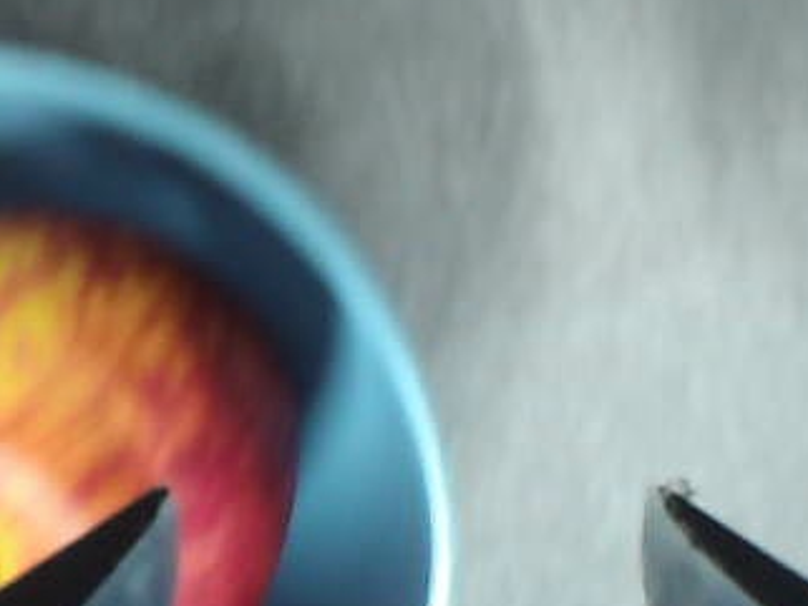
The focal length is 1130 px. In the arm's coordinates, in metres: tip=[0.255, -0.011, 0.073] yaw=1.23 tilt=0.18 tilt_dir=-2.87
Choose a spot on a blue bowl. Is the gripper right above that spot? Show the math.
Blue bowl: at (351, 303)
Spot straight below the gripper: (442, 423)
Error right in the picture ≈ -0.013 m
Error up in the picture ≈ 0.019 m
Picture right, in the arm's axes = (cos(yaw), sin(yaw)) = (cos(1.23), sin(1.23)) = (0.334, 0.942)
Picture up, in the arm's axes = (-sin(yaw), cos(yaw)) = (-0.942, 0.334)
Move = error right × picture right + error up × picture up = -0.013 × (0.334, 0.942) + 0.019 × (-0.942, 0.334) = (-0.022, -0.006) m
Target = tip + move = (0.255, -0.011) + (-0.022, -0.006) = (0.233, -0.017) m
Distance to move = √((-0.022)² + (-0.006)²) = 0.023 m
Lined up (within 0.02 m)? 0.023 ≥ 0.02, so no
